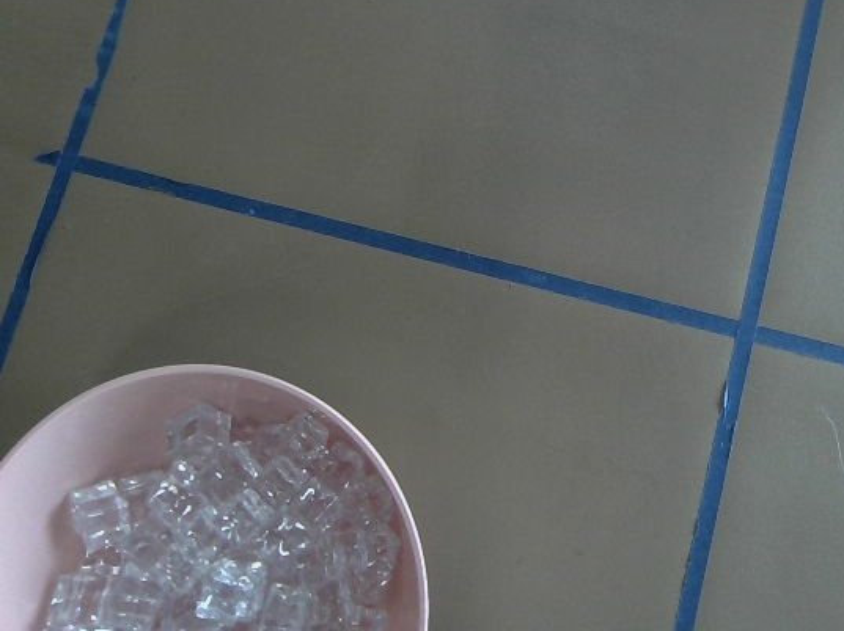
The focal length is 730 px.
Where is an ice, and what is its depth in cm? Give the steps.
Location: (99, 512)
Opposite edges: (89, 487), (112, 545)
Span in pixels = √((112 − 89)² + (545 − 487)²) = 62 px
Actual span ≈ 3.0 cm
Distance = focal length × actual span / span in pixels = 730 × 3.0 / 62 = 35.3 cm
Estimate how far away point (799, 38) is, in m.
0.432
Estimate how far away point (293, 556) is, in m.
0.351
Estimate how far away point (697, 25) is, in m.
0.433
